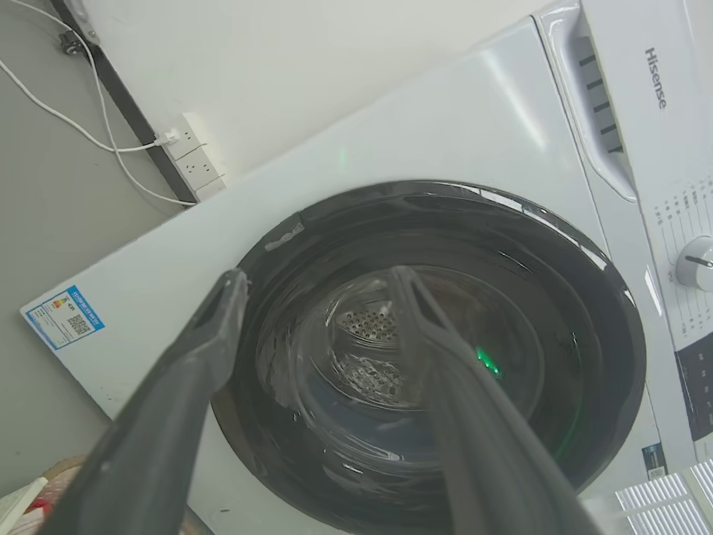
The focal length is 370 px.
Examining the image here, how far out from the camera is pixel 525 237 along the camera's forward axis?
1.173 feet

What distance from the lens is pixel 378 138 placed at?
358mm

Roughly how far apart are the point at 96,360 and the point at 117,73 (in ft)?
2.490

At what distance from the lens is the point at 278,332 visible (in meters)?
0.428

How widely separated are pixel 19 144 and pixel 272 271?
607 mm

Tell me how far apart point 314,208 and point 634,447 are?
538mm

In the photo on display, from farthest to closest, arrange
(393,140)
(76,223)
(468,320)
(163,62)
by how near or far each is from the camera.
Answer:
(163,62)
(76,223)
(468,320)
(393,140)

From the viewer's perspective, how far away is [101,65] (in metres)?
0.852

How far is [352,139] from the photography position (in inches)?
14.12

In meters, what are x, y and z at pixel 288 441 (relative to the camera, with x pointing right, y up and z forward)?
(-0.091, -0.234, 0.490)

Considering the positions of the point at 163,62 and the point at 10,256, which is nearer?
the point at 10,256

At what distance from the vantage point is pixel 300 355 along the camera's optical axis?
47.2 cm

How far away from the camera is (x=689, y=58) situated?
339 millimetres

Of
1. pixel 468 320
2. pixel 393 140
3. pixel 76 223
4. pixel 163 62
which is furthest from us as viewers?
pixel 163 62

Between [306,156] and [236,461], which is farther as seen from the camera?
[236,461]

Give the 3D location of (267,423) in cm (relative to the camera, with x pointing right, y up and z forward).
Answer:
(-11.7, -20.7, 47.8)

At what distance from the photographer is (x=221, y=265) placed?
0.418m

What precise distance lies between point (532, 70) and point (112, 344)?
60.4 centimetres

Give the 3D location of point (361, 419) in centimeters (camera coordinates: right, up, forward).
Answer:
(0.7, -21.7, 52.7)

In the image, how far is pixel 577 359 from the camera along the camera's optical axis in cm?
41.1

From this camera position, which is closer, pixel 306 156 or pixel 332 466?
pixel 306 156

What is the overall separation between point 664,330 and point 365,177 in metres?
0.401

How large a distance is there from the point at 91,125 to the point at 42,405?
0.632 metres
